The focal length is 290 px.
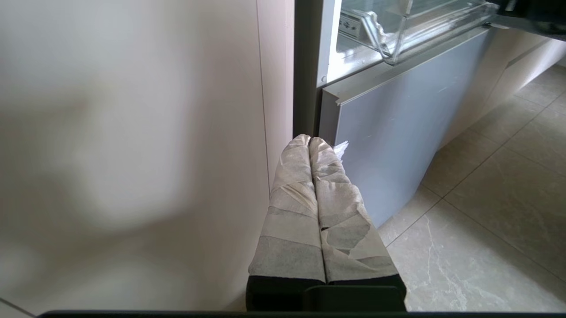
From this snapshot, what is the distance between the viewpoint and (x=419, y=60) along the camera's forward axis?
61.4 cm

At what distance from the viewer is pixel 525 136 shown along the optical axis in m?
1.622

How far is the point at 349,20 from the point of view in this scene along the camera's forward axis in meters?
0.501

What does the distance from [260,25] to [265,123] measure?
0.174 metres

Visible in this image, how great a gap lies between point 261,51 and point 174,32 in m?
0.136

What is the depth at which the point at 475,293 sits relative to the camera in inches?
40.91

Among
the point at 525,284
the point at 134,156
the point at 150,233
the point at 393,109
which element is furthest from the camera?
the point at 525,284

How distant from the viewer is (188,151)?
0.452m

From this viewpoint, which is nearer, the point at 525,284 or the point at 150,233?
the point at 150,233

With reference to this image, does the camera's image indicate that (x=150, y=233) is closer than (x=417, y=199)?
Yes

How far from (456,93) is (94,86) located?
90.6 cm

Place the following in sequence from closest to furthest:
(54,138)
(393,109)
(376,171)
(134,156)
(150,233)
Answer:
(54,138) → (134,156) → (150,233) → (393,109) → (376,171)

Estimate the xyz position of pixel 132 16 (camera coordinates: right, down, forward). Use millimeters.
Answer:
(-158, -153, 302)

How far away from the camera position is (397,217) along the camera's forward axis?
49.78 inches

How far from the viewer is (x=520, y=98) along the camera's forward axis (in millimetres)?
1868

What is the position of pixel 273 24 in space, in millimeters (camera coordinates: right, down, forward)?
(-14, -200, 422)

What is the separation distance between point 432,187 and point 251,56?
4.079 ft

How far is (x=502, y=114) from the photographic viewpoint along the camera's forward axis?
1.755 m

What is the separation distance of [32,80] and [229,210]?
0.399 metres

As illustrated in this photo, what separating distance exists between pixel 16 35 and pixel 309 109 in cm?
42.8

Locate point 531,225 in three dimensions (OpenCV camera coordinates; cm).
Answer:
(106.9, 27.3, 123.3)

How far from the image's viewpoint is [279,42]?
17.65 inches

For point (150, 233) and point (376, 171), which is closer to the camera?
point (150, 233)
